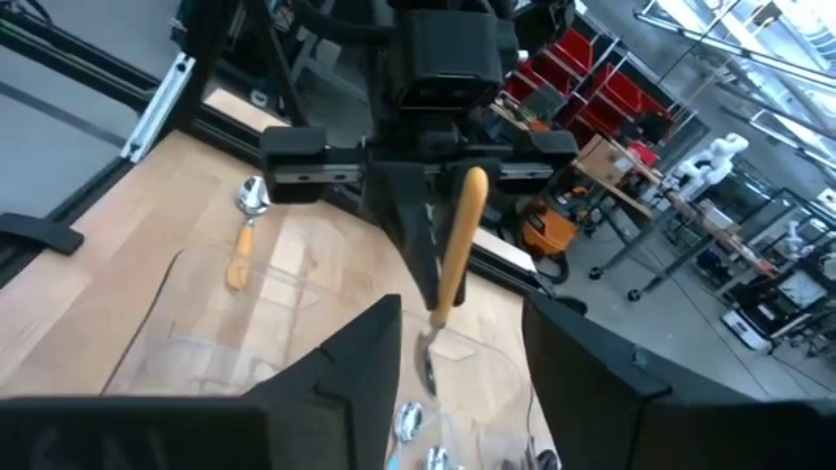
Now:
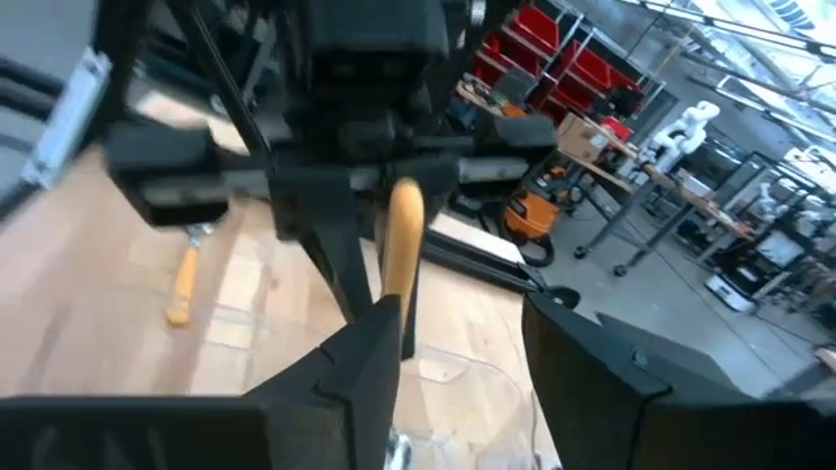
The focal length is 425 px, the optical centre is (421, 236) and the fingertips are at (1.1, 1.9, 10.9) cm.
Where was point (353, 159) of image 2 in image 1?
[424, 157]
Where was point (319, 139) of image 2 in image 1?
[398, 141]
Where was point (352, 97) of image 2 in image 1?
[428, 112]
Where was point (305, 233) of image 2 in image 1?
[384, 210]
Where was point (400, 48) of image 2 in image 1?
[469, 80]
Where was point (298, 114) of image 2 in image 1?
[389, 122]
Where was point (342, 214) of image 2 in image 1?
[417, 197]
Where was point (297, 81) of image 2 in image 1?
[391, 99]
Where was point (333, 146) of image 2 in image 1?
[411, 147]
